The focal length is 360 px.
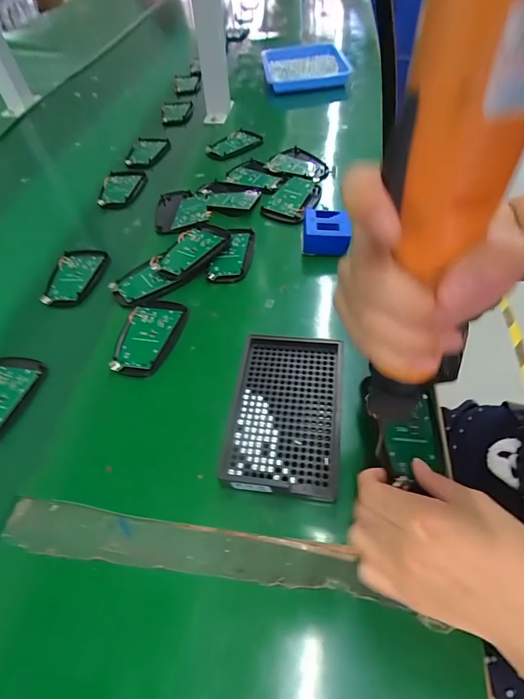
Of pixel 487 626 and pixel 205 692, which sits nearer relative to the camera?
pixel 487 626

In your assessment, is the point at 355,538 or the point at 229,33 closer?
the point at 355,538

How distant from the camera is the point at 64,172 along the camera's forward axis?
0.875 m

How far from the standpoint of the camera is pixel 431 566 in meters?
0.193

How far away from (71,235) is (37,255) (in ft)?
0.416

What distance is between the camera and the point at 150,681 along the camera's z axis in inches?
8.72

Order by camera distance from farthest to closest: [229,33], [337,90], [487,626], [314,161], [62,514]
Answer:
[229,33]
[337,90]
[314,161]
[62,514]
[487,626]

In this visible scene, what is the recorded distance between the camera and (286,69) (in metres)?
0.777

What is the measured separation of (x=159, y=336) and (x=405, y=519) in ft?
0.912

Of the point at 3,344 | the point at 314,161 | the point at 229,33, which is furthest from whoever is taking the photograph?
the point at 3,344

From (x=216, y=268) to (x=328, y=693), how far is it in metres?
0.380

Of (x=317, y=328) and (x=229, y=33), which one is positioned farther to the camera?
(x=229, y=33)

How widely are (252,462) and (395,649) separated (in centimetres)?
14.3

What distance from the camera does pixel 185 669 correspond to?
22.3cm

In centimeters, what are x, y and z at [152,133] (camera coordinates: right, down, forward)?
(-20.7, -40.7, 68.2)

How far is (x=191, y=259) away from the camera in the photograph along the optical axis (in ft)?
1.407

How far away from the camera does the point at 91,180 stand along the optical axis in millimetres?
901

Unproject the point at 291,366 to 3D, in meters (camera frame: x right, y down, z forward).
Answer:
(0.027, 0.016, 0.332)

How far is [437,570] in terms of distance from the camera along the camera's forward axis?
19.2 centimetres

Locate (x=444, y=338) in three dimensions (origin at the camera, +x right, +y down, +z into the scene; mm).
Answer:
(79, -5, 157)

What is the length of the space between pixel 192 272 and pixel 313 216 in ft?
0.516

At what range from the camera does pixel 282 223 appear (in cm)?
48.2

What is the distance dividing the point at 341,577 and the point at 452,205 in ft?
0.766
